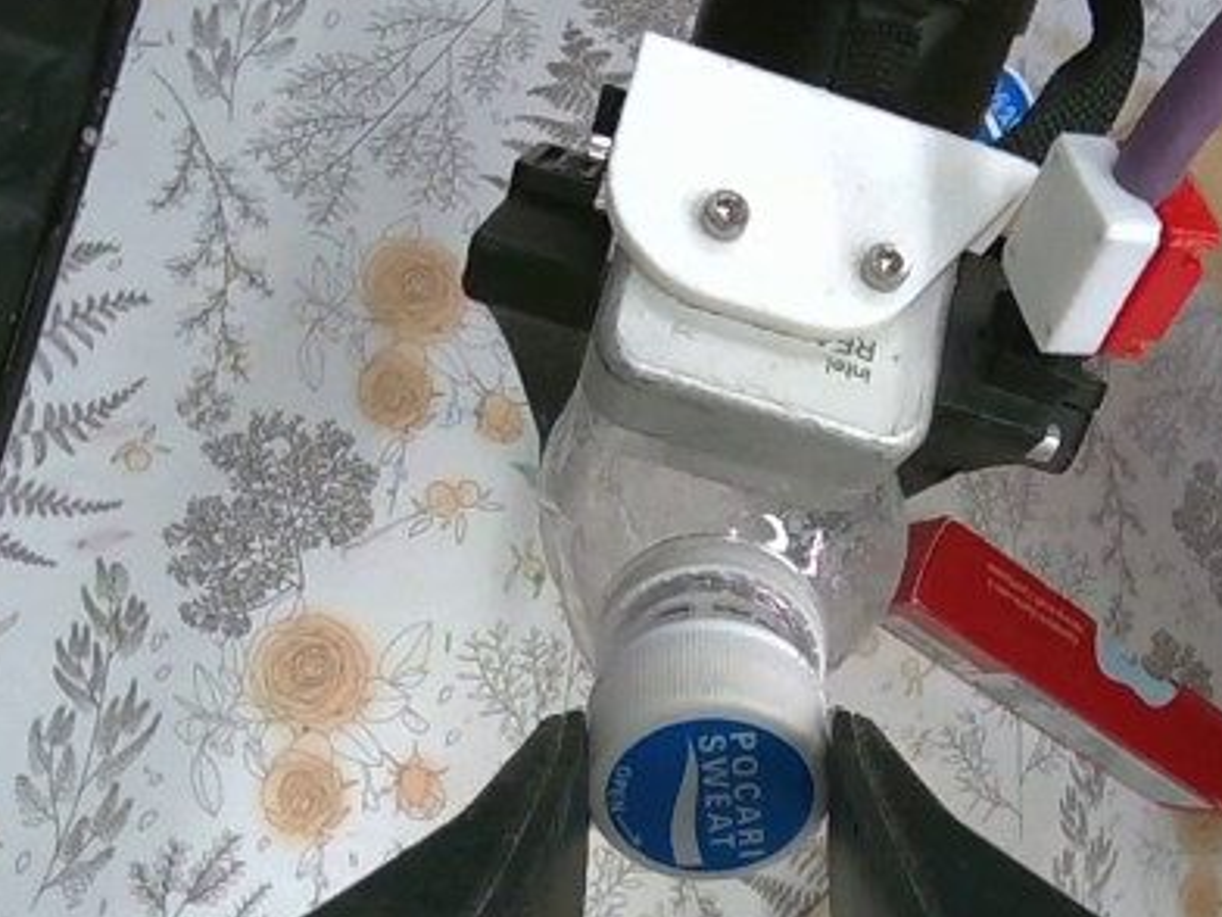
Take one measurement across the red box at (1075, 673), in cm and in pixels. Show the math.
True span ~ 4.8 cm
Endpoints: (1039, 726), (1104, 634)
Span in pixels = sqrt((1104 - 1039)**2 + (726 - 634)**2) = 113 px
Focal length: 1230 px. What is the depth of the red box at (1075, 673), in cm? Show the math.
Distance = focal length * true span / span in pixels = 1230 * 4.8 / 113 = 52.2 cm
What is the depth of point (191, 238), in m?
0.425
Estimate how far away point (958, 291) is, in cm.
15.2
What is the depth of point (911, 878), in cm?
9.4
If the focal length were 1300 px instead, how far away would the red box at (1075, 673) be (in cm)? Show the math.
Distance = focal length * true span / span in pixels = 1300 * 4.8 / 113 = 55.2 cm
